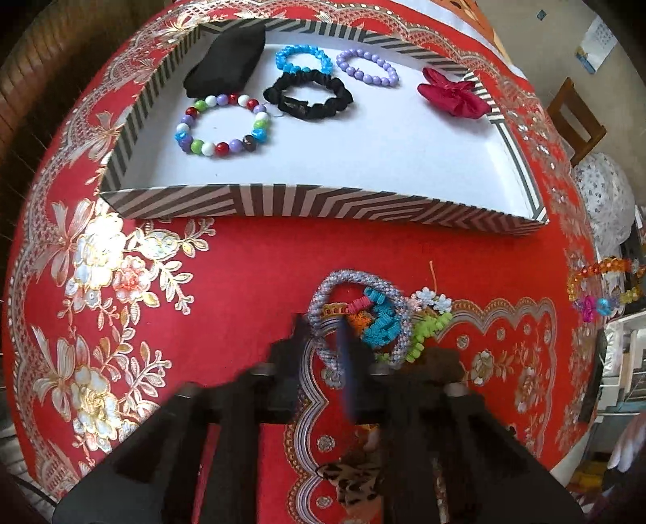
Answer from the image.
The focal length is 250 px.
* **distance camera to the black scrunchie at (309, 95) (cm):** 17.1
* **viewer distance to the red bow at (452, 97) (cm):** 18.0
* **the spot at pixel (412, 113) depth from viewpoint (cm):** 18.9
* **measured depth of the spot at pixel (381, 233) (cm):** 15.2
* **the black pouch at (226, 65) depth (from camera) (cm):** 13.5
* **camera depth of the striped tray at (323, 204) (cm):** 12.3
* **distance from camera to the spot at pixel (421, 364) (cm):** 12.6
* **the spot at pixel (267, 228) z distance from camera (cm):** 13.9
